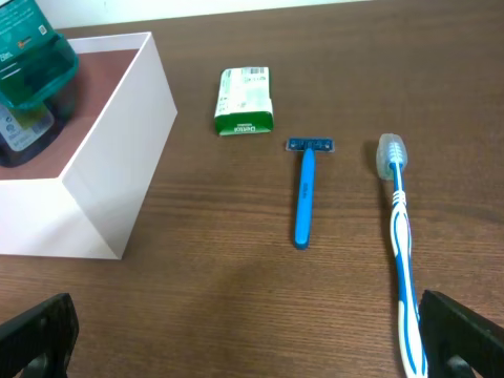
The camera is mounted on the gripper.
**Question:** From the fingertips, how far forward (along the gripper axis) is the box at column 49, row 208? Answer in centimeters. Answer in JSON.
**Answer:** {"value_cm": 11.9}

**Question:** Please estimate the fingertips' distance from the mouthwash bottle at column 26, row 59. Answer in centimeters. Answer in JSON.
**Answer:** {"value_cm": 28.4}

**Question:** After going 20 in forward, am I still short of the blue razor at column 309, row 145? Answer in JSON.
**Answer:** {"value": false}

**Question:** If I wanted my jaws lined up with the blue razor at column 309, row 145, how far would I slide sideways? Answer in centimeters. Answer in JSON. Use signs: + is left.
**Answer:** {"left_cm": -6.2}

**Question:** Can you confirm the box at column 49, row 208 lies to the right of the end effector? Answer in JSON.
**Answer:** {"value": false}

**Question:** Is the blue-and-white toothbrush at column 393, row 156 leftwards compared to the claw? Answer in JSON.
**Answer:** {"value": false}

